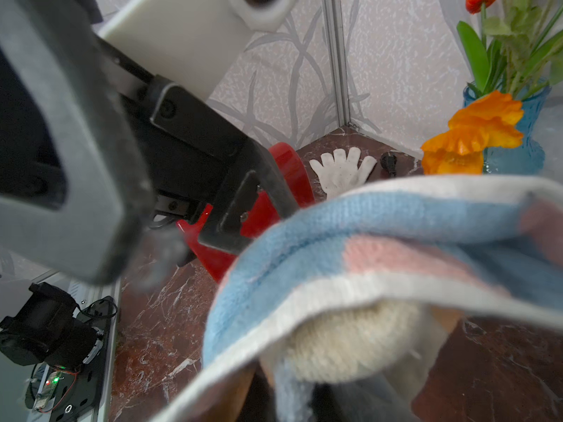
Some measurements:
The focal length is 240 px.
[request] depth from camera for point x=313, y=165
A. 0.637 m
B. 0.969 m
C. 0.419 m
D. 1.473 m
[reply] A. 0.637 m
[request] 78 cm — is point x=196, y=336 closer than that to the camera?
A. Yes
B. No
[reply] A. Yes
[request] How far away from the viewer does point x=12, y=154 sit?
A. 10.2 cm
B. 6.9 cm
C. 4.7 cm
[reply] B. 6.9 cm
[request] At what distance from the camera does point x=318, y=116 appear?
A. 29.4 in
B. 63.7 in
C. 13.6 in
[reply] A. 29.4 in
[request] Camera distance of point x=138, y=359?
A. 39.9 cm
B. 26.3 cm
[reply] A. 39.9 cm
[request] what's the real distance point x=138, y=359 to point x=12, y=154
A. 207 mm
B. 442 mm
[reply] B. 442 mm
